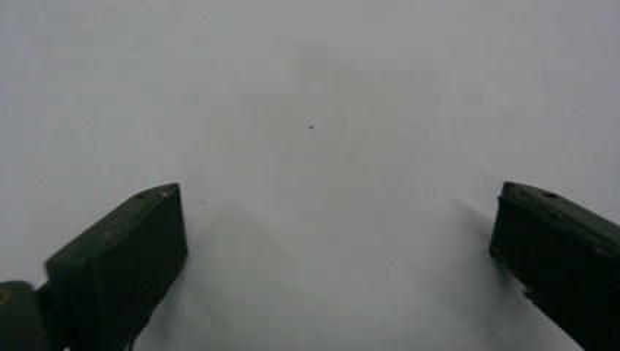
**Find the depth of the point at (471, 205). (in mm) Format: JSON**
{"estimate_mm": 102}

**Please determine whether the point at (590, 316) is closer to the camera than the point at (220, 269). Format: JSON**
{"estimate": true}

**what depth is the point at (275, 56) at
(in mm) Format: JSON**
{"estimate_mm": 132}

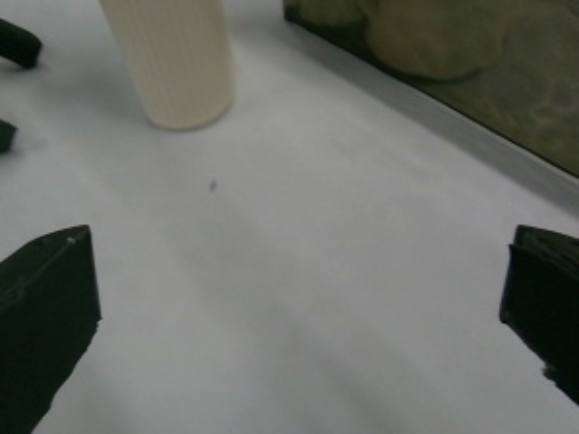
**Find the depth of the point at (438, 18). (in mm) Format: JSON**
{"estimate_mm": 210}

**Please determine whether the point at (256, 241) is closer to the camera than the point at (14, 90). Format: JSON**
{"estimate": true}

**what depth is the point at (30, 363) at
(in mm) Format: JSON**
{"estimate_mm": 62}

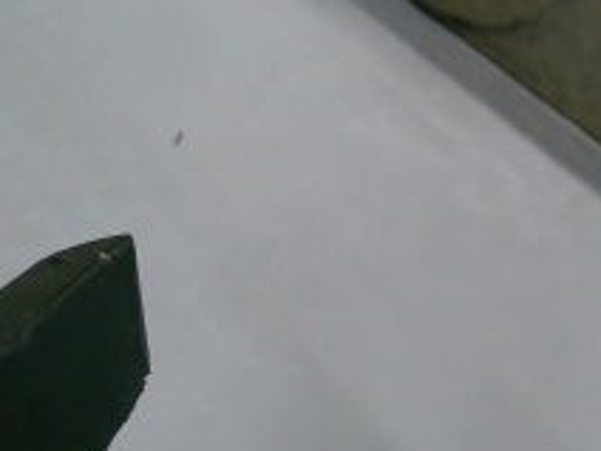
**Find the depth of the point at (120, 112). (in mm) Format: JSON**
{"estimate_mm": 265}

**Please determine whether the point at (46, 319) is closer to the camera than the point at (554, 52). Format: JSON**
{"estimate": true}

**what depth is the point at (384, 92) at
(in mm) Format: JSON**
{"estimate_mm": 262}

